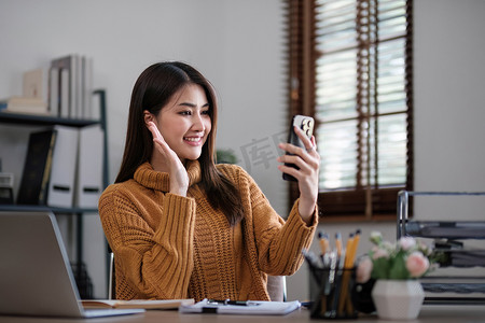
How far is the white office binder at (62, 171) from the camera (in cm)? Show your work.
Endpoints: (66, 127), (58, 207)
Actual size ≈ 36.9 cm
Apparent size = √((66 - 58)² + (207 - 127)²) = 80 px
Focal length ≈ 680 px
Depth = focal length · actual size / apparent size = 680 · 36.9 / 80 = 313.6 cm
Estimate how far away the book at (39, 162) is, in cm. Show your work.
Endpoints: (41, 131), (31, 205)
Actual size ≈ 34.2 cm
Apparent size = √((41 - 31)² + (205 - 131)²) = 75 px
Depth = focal length · actual size / apparent size = 680 · 34.2 / 75 = 310.1 cm
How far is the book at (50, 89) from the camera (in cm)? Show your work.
Endpoints: (51, 62), (50, 110)
Actual size ≈ 22.6 cm
Apparent size = √((51 - 50)² + (110 - 62)²) = 48 px
Depth = focal length · actual size / apparent size = 680 · 22.6 / 48 = 320.2 cm
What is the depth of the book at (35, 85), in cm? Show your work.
Endpoints: (36, 68), (36, 98)
Actual size ≈ 13.8 cm
Apparent size = 98 - 68 = 30 px
Depth = focal length · actual size / apparent size = 680 · 13.8 / 30 = 312.8 cm
